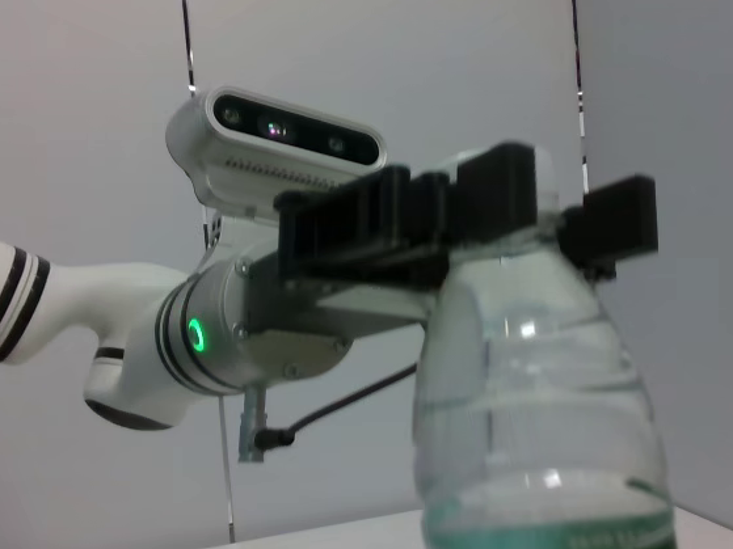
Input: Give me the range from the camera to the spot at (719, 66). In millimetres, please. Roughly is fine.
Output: Roughly 634 mm from the viewpoint.
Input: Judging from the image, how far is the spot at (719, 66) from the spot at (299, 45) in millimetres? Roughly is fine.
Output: About 380 mm.
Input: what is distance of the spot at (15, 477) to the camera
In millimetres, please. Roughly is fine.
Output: 726 mm or so.
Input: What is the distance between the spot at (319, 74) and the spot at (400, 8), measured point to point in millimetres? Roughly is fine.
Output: Somewhere around 107 mm.
